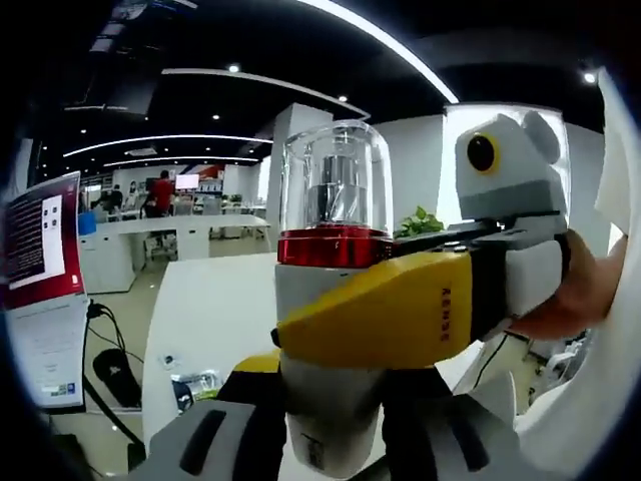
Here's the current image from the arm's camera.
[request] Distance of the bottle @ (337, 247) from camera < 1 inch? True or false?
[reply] false
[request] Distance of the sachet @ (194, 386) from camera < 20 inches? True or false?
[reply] true
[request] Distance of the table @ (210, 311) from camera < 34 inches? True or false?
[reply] true
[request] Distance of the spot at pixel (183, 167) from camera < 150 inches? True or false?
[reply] false
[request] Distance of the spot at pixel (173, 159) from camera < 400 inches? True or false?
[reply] true
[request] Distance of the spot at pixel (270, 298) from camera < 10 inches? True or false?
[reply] false
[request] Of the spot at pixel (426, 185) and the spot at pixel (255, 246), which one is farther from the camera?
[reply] spot at pixel (255, 246)
